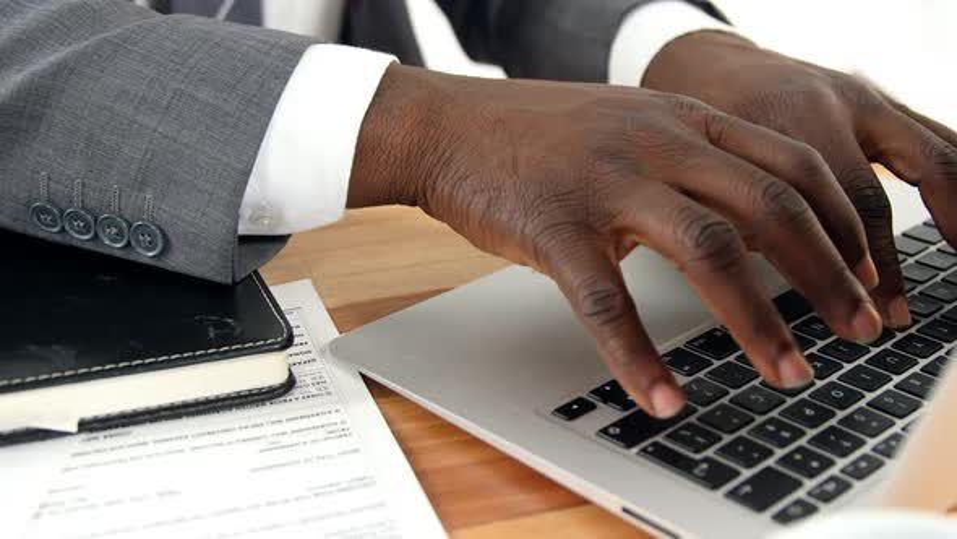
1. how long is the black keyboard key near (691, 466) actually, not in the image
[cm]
Probably 2.8 cm.
